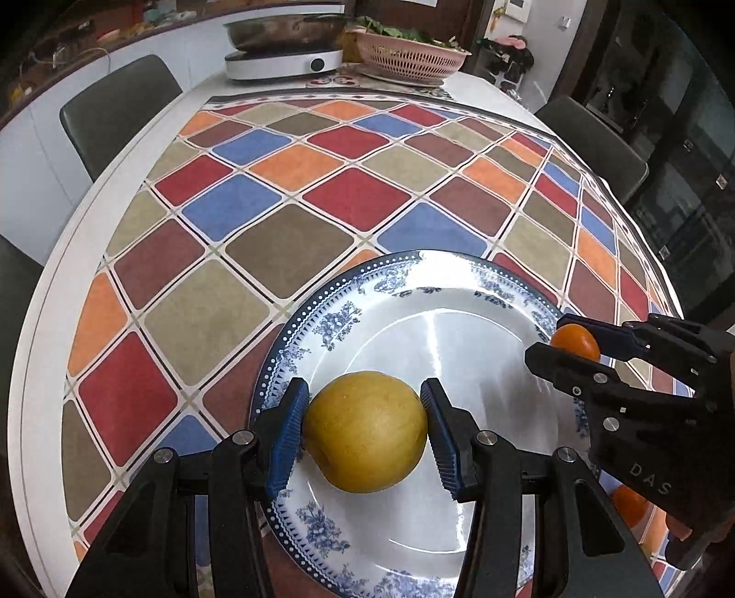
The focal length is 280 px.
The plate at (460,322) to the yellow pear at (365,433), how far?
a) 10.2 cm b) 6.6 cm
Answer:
a
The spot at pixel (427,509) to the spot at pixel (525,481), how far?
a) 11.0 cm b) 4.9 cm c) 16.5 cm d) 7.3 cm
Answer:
d
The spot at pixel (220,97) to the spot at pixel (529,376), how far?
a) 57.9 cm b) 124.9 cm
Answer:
a
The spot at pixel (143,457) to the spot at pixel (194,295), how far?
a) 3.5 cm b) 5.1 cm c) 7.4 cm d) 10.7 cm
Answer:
d
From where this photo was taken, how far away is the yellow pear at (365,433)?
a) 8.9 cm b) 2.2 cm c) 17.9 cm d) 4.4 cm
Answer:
a
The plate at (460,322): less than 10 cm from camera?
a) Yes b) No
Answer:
b
